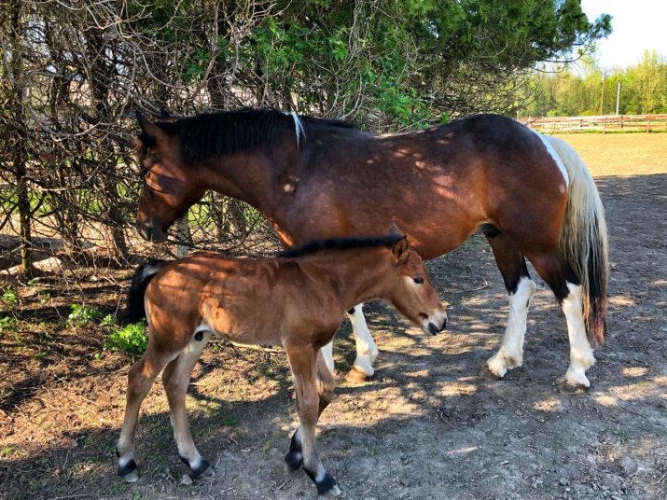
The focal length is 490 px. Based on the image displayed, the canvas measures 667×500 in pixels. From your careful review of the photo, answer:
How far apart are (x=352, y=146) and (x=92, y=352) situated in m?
2.97

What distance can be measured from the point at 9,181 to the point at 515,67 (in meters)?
7.68

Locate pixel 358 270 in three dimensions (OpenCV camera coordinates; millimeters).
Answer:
(151, 120, 2947)

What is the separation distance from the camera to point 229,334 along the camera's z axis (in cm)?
288

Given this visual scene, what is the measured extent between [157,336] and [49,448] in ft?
3.86

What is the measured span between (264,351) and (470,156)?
8.38 feet

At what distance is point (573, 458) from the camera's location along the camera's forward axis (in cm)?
302

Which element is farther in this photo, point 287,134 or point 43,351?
point 43,351

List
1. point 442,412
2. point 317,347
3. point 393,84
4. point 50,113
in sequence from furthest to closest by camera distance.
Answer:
point 393,84 → point 50,113 → point 442,412 → point 317,347

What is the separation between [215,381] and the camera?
4.13m

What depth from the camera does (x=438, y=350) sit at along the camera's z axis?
4672 millimetres

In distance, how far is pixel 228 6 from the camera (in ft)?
14.4

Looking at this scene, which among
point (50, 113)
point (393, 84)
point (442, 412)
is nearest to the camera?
point (442, 412)

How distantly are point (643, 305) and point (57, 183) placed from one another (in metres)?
6.03

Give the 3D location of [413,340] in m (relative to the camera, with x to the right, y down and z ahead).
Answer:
(0.80, 0.91, 4.92)

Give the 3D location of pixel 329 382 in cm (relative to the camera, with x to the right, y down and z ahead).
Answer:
(-2, 82, 304)

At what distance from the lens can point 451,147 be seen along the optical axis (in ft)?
12.4

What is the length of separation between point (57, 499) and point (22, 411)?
3.67ft

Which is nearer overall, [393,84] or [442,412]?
[442,412]

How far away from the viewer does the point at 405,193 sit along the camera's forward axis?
3.72 metres

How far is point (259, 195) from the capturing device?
3.72 metres

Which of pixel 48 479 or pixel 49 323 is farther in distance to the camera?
pixel 49 323

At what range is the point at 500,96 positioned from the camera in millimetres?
8467
